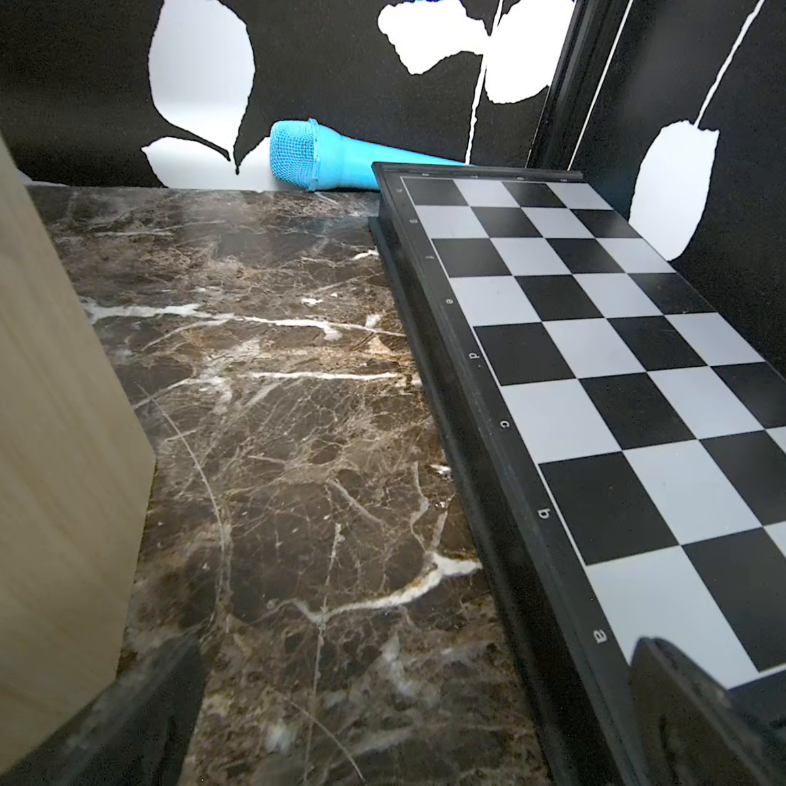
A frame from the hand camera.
Q1. Say the move that gets the fingers lined up with the chessboard at 638,382. Report lengths in inches. Return JSON. Use signs: + is left and up.
A1. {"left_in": -4.3, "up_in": 0.1}

Q2. How far is the chessboard at 638,382 in front of your fingers, counting only the direction they point, in inches? Return JSON.
A2. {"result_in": 5.2}

